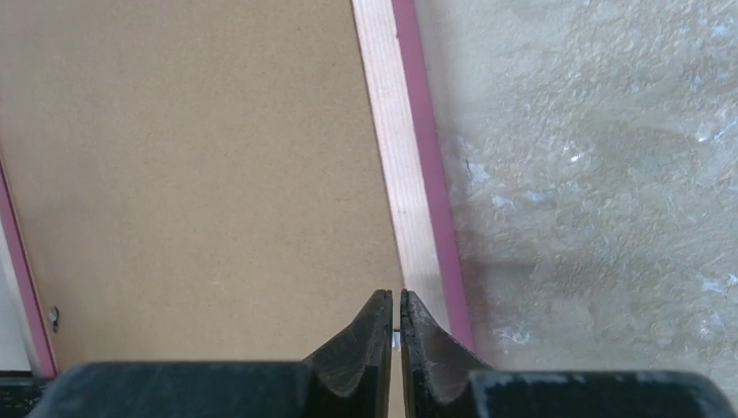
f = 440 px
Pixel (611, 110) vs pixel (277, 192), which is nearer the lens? Pixel (611, 110).
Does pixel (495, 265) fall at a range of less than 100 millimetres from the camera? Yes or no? No.
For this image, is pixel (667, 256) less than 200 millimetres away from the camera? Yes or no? Yes.
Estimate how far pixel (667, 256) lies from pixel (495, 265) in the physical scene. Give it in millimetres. 57 millimetres.
